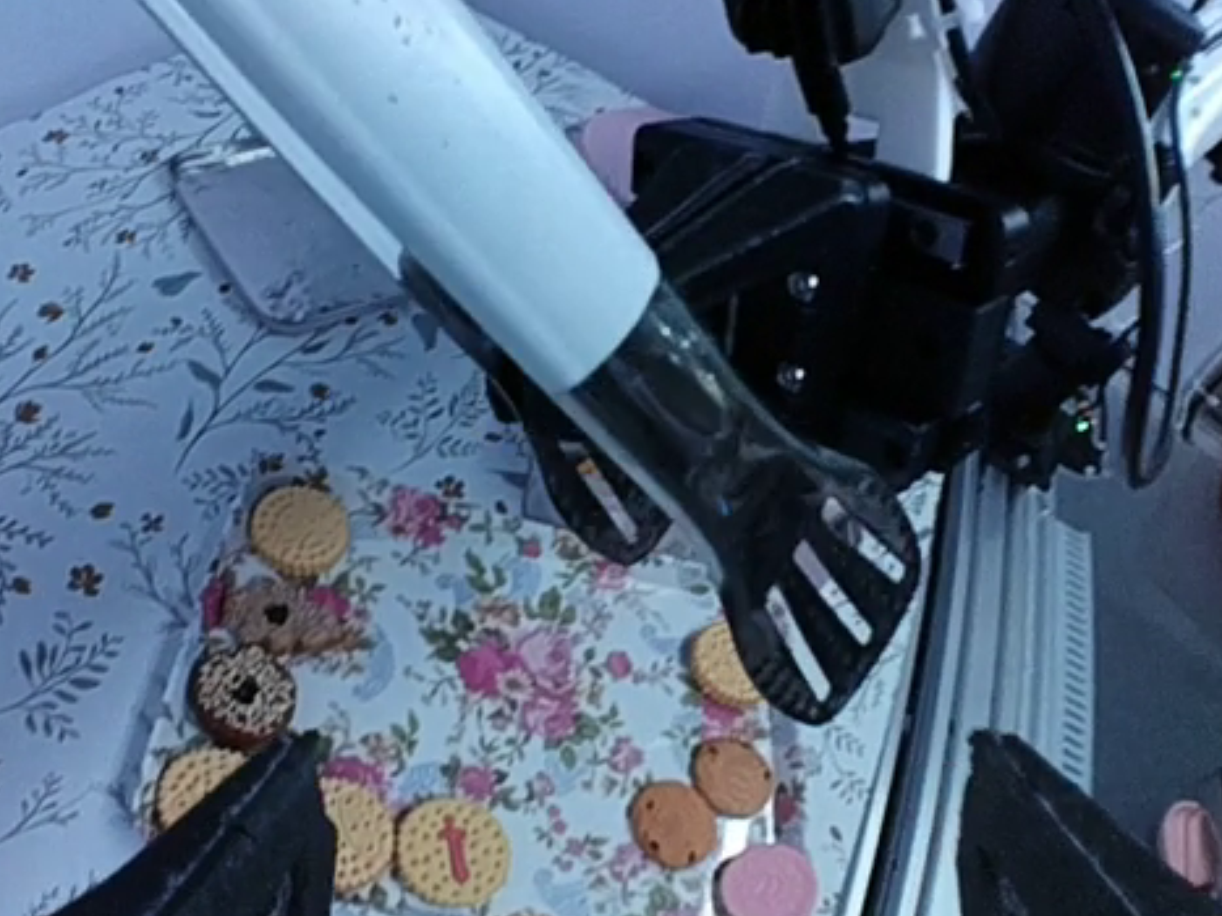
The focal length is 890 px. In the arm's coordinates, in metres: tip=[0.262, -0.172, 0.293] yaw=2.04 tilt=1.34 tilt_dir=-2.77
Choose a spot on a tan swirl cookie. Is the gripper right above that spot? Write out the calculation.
Tan swirl cookie: at (453, 844)
Going straight down, the gripper lands: below the image
Gap right in the image ≈ 0.030 m
Gap up in the image ≈ 0.075 m
Image right, in the arm's axes = (cos(yaw), sin(yaw)) = (cos(2.04), sin(2.04)) = (-0.452, 0.892)
Image up, in the arm's axes = (-sin(yaw), cos(yaw)) = (-0.892, -0.452)
Move = gap right × image right + gap up × image up = 0.030 × (-0.452, 0.892) + 0.075 × (-0.892, -0.452) = (-0.080, -0.007) m
Goal = tip + move = (0.262, -0.172) + (-0.080, -0.007) = (0.182, -0.179) m
Distance to move = √((-0.080)² + (-0.007)²) = 0.080 m
Lined up (within 0.02 m)? 0.080 ≥ 0.02, so no
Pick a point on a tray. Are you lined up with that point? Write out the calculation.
Tray: at (519, 681)
Going straight down, the gripper lands: below the image
Gap right in the image ≈ 0.053 m
Gap up in the image ≈ 0.162 m
Image right, in the arm's axes = (cos(yaw), sin(yaw)) = (cos(2.04), sin(2.04)) = (-0.452, 0.892)
Image up, in the arm's axes = (-sin(yaw), cos(yaw)) = (-0.892, -0.452)
Move = gap right × image right + gap up × image up = 0.053 × (-0.452, 0.892) + 0.162 × (-0.892, -0.452) = (-0.168, -0.026) m
Goal = tip + move = (0.262, -0.172) + (-0.168, -0.026) = (0.094, -0.198) m
Distance to move = √((-0.168)² + (-0.026)²) = 0.170 m
Lined up (within 0.02 m)? 0.170 ≥ 0.02, so no
